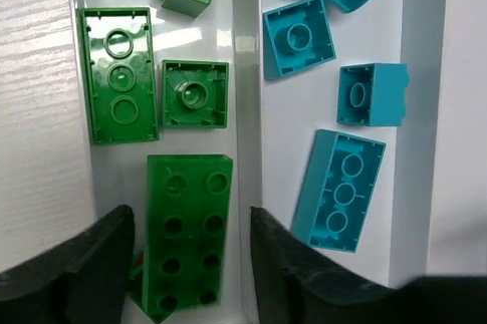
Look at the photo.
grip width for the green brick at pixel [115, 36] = 3.2 cm
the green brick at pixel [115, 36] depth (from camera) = 18.8 cm
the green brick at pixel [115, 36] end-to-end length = 6.3 cm
